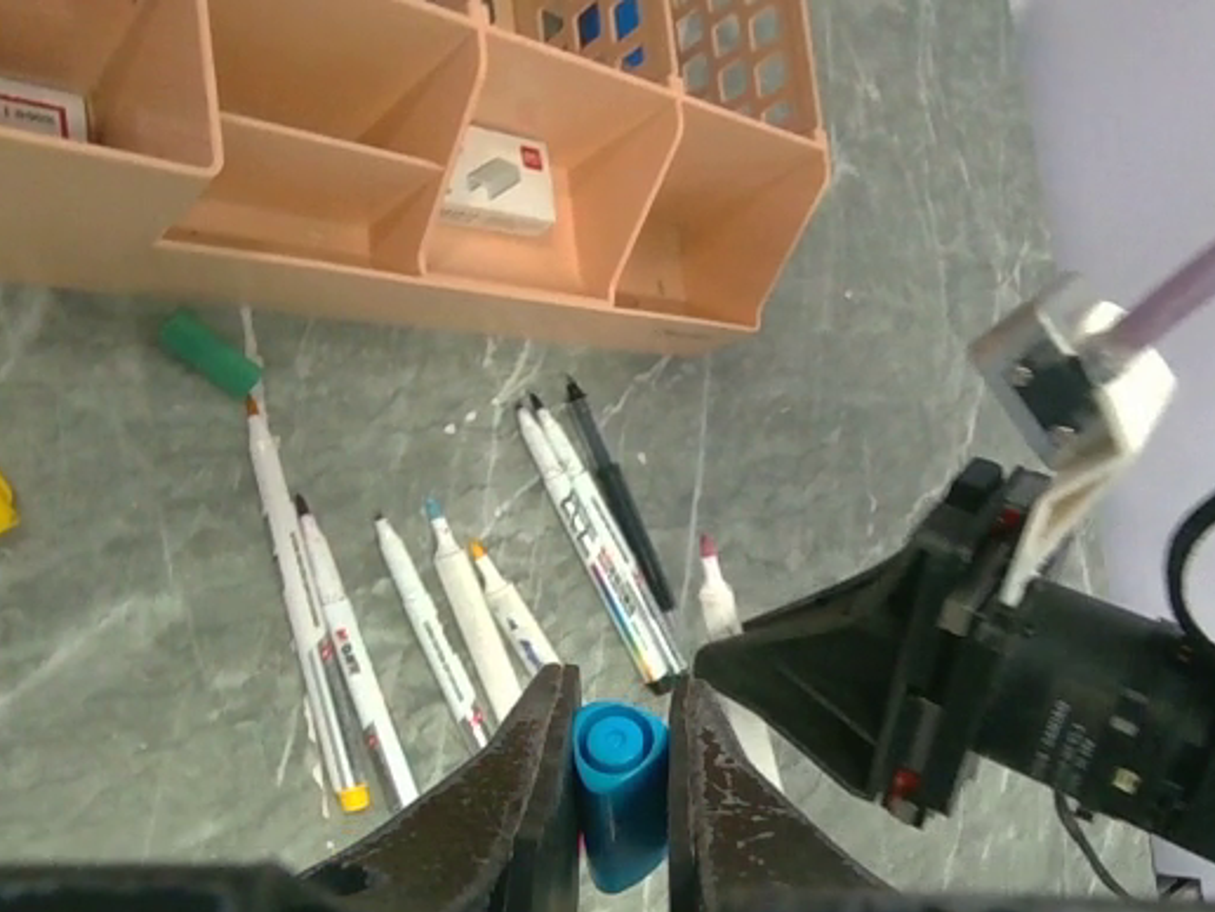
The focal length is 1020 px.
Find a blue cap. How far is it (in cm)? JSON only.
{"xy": [615, 731], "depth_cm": 11.8}
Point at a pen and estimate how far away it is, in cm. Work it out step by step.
Pixel: (608, 472)
Opposite edges: (568, 391), (670, 608)
Span in the image = sqrt((670 - 568)^2 + (608 - 391)^2) = 240 px
Actual span ≈ 9.9 cm
Depth = focal length * actual span / span in the image = 1020 * 9.9 / 240 = 42.1 cm
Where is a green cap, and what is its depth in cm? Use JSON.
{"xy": [191, 342], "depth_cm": 30.6}
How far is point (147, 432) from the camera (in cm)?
30.2
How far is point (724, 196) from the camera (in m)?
0.44
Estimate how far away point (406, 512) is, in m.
0.36
